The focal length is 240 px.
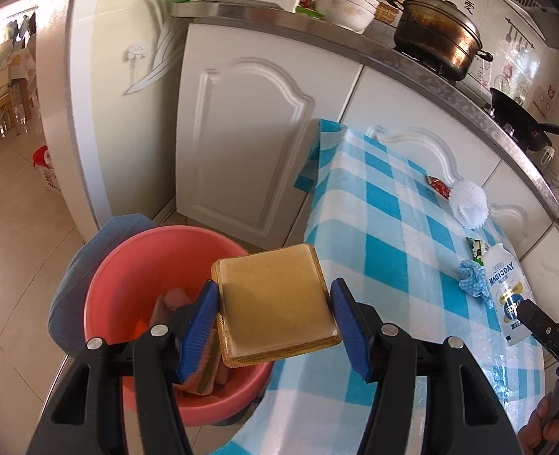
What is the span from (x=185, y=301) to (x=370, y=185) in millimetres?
332

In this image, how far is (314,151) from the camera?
49.8cm

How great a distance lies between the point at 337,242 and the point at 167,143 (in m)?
0.69

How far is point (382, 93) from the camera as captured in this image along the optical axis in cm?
39.0

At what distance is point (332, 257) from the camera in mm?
201

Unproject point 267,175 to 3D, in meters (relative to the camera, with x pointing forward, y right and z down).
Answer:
(0.599, -0.032, -0.135)

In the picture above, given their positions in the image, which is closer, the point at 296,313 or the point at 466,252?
the point at 296,313

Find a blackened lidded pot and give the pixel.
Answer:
[436,38]

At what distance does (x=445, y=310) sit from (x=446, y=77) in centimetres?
67.7

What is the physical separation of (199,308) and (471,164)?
24.29 inches

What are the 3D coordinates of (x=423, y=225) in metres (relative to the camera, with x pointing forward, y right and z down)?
(0.290, 0.204, -0.003)

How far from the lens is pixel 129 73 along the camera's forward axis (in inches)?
14.92

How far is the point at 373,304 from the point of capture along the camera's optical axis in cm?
17.9

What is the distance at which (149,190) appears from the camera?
703 millimetres

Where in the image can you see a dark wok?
[520, 119]

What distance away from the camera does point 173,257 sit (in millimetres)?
294

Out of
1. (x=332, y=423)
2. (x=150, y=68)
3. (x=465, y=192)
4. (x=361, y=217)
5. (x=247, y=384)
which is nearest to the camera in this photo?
(x=332, y=423)

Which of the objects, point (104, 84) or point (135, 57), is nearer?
point (104, 84)

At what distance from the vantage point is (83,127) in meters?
0.31
